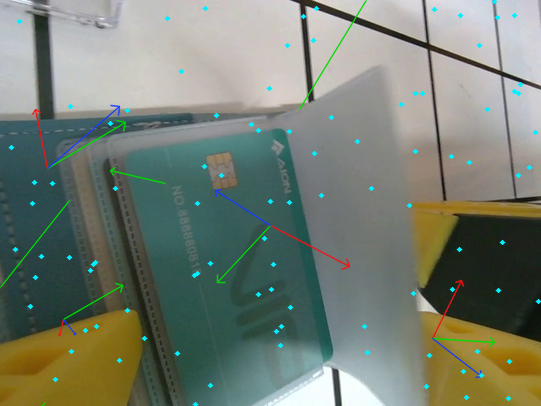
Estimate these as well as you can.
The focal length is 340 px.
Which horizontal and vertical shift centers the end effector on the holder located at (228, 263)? left 0.015 meters; up 0.007 meters
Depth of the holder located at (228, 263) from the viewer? 0.109 meters
